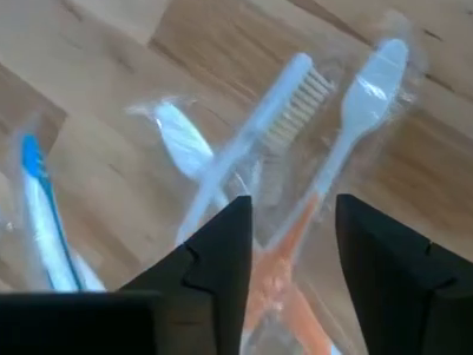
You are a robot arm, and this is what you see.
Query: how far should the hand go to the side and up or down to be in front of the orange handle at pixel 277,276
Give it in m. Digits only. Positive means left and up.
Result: 0.005, -0.044
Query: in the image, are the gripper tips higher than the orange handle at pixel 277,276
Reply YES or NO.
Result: YES
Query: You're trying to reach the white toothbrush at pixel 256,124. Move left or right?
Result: left
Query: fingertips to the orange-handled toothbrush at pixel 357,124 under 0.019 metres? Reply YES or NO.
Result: NO
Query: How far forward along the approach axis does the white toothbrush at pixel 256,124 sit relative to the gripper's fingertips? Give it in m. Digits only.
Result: 0.044
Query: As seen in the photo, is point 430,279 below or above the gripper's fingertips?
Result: below
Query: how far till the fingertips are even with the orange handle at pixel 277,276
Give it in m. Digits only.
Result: 0.023
